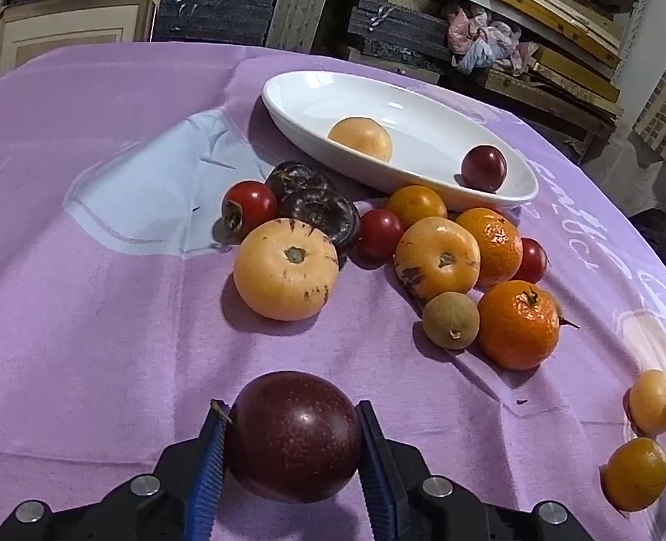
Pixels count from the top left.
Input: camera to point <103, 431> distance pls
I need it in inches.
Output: 4.4 inches
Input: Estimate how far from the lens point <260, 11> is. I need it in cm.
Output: 114.1 centimeters
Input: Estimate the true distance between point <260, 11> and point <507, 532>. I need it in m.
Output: 1.466 meters
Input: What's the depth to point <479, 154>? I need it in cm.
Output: 30.7 centimeters
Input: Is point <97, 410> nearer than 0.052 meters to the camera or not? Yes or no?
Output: no
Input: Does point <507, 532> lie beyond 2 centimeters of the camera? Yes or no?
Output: yes
